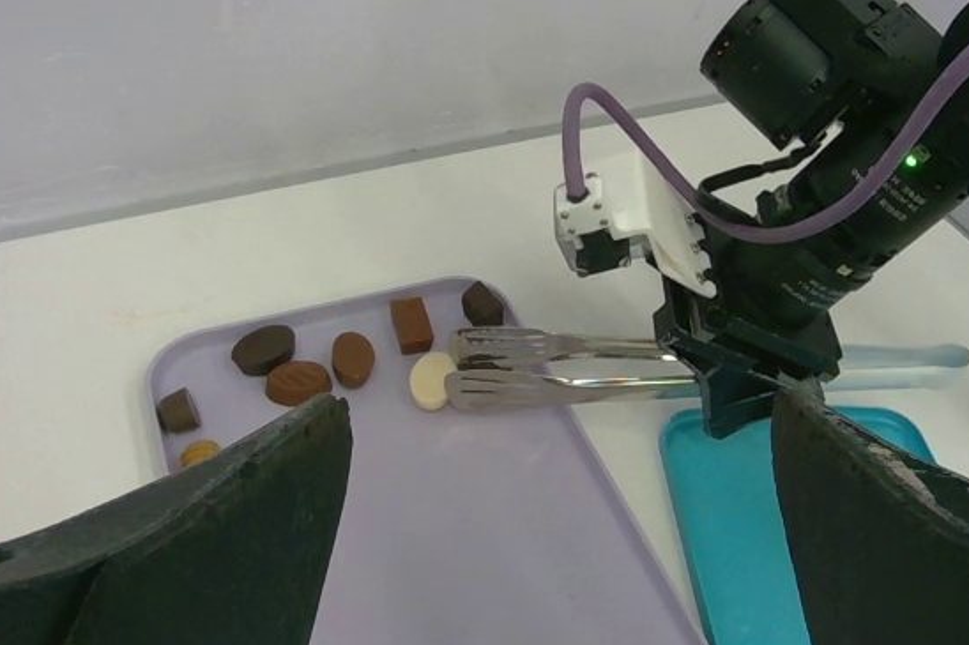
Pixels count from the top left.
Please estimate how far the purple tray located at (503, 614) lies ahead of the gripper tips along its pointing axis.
4.5 centimetres forward.

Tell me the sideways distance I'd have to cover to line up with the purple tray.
That's 3.1 centimetres to the left.

